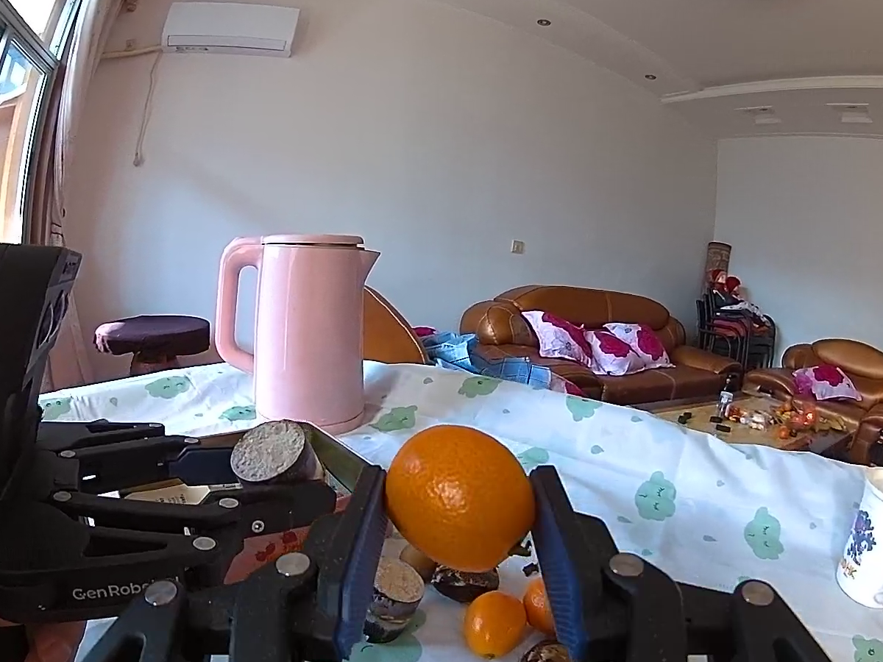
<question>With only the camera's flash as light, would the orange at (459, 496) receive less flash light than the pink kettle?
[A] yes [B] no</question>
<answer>[B]</answer>
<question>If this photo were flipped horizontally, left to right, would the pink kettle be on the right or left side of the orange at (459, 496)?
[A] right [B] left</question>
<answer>[A]</answer>
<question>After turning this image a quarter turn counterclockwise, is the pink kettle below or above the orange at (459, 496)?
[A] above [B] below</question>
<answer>[B]</answer>
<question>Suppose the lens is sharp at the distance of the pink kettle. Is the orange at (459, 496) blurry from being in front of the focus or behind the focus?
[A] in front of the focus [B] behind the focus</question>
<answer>[A]</answer>
